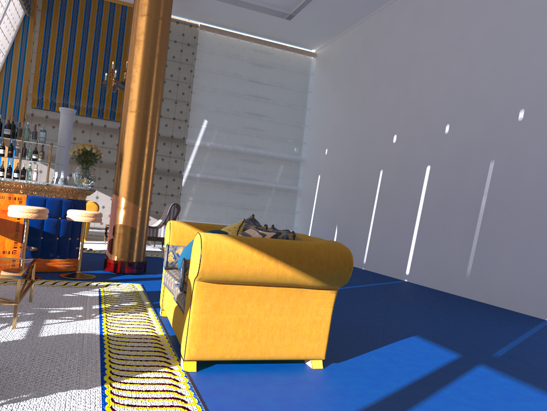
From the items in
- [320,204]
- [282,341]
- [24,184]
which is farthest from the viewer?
[320,204]

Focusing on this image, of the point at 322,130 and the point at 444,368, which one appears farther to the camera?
the point at 322,130

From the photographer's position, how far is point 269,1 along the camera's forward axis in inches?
452

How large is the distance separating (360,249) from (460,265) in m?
3.06

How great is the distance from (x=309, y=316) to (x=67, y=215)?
3692 millimetres

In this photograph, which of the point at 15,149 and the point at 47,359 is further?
the point at 15,149

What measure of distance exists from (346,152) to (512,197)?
204 inches

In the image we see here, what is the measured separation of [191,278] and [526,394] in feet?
7.48

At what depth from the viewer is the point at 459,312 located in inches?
234

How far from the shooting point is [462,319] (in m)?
5.52

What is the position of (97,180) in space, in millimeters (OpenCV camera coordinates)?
(-4670, -749, 11882)

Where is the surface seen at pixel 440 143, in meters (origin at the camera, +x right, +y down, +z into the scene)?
(2.76, -1.17, 8.33)

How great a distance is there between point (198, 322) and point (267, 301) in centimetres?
44

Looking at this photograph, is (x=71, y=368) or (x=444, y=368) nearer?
(x=71, y=368)

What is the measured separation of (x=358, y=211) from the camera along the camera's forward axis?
35.1ft

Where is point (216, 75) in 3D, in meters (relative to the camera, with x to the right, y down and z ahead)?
(-1.82, -3.62, 12.74)

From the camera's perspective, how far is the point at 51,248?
5.71 meters

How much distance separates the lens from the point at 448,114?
8.22 meters

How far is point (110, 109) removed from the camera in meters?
11.8

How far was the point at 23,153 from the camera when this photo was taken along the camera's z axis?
23.9 feet

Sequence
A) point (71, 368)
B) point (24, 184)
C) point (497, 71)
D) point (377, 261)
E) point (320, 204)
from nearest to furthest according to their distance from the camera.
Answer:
point (71, 368) < point (24, 184) < point (497, 71) < point (377, 261) < point (320, 204)

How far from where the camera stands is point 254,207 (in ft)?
43.5

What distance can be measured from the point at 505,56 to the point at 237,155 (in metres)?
7.52
